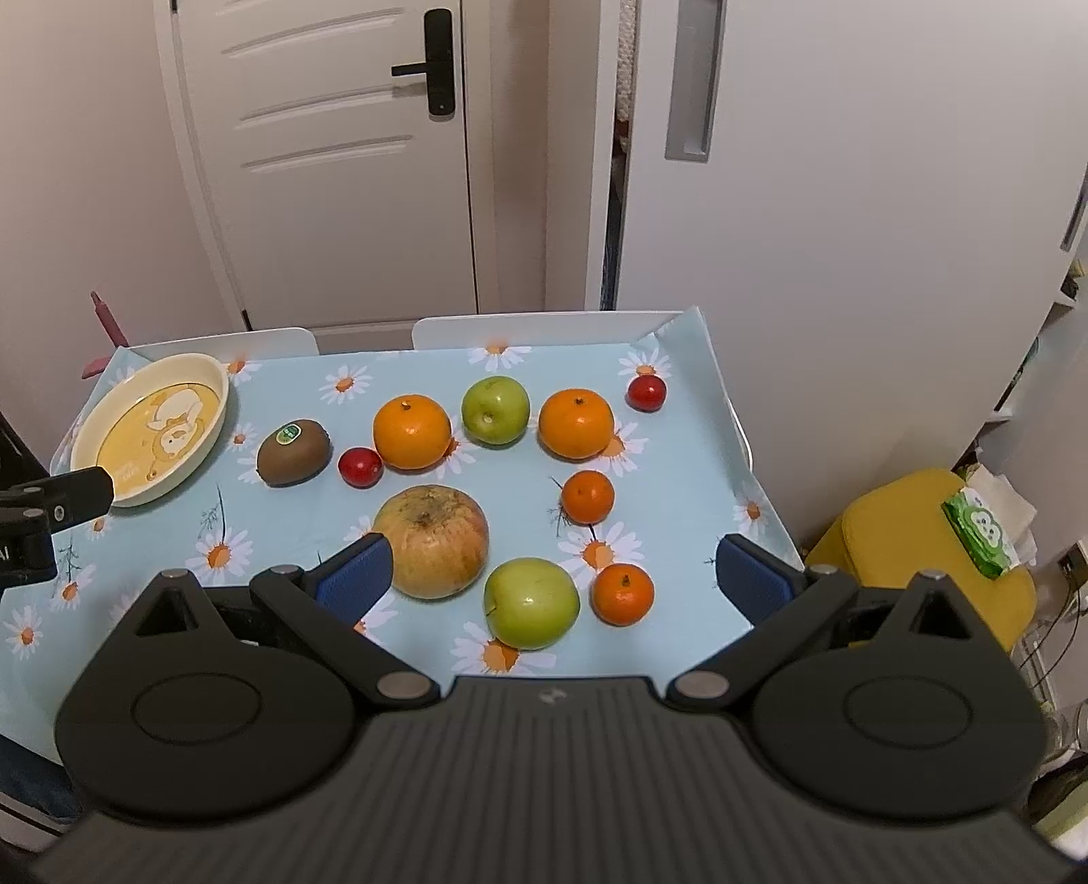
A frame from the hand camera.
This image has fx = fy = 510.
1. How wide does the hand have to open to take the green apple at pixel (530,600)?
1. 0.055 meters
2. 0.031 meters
1.
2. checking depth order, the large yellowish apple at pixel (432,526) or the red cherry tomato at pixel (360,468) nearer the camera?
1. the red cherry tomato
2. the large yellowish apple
2.
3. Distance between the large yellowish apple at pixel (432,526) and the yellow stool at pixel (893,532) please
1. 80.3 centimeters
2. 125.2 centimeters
1.
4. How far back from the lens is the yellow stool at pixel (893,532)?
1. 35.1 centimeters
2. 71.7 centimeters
2.
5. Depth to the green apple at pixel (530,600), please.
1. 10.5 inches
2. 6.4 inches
1.
